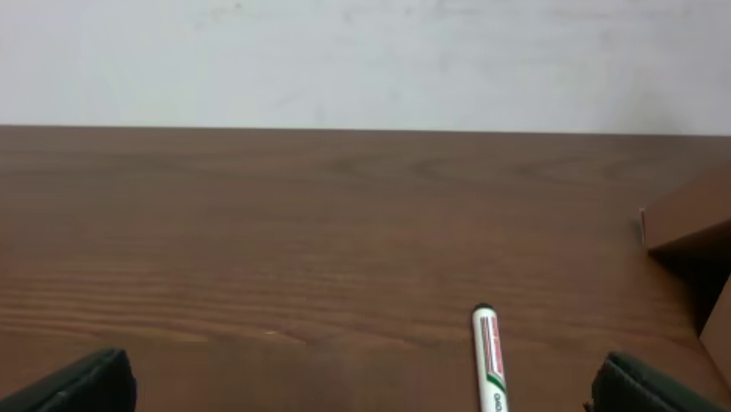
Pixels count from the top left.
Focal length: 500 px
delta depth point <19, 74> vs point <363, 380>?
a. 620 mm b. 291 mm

b

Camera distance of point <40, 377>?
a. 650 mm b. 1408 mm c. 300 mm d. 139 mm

c

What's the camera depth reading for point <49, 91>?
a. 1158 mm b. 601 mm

b

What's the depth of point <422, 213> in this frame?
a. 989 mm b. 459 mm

b

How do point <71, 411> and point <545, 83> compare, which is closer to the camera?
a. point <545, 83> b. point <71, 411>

b

